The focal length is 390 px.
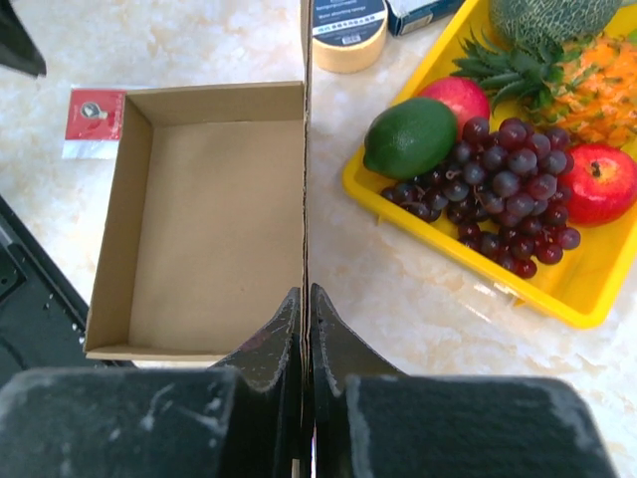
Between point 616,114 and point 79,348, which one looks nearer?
point 616,114

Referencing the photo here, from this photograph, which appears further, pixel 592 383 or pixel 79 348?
pixel 79 348

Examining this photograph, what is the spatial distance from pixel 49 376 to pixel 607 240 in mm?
425

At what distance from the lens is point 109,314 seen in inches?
14.28

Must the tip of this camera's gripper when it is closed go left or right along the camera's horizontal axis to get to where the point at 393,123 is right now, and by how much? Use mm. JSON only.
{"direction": "right", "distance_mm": 65}

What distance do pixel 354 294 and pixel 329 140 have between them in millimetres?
174

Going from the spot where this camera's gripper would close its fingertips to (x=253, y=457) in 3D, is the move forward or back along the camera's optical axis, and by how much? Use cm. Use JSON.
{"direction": "back", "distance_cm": 11.1}

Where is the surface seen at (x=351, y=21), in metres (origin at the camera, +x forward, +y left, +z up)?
(0.437, -0.038, 0.249)

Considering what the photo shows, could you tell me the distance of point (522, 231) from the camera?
34.0 centimetres

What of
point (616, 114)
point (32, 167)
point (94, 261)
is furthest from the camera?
point (32, 167)

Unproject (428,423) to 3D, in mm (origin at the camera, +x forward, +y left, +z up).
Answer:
(31, -9, -15)

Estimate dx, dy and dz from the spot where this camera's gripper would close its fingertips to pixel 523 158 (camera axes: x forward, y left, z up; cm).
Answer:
(14.5, -15.9, 8.4)

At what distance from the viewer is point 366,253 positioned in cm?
39.8

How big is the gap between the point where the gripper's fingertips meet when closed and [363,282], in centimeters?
24.6

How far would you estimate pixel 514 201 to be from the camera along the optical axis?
0.31 meters

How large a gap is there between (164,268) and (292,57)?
0.29m

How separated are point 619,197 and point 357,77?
0.964ft

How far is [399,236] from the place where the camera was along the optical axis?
400 mm

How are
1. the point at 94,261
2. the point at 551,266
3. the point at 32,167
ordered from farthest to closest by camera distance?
the point at 32,167 > the point at 94,261 > the point at 551,266

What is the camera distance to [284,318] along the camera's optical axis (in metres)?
0.11

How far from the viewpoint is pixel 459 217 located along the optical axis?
0.38m

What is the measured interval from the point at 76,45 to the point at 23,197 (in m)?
0.21

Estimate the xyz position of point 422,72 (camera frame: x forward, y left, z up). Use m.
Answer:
(0.384, -0.103, 0.168)

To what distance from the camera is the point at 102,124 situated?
462mm

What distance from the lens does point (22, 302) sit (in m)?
0.40

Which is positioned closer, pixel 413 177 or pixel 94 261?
pixel 413 177

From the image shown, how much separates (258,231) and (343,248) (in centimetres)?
9.0
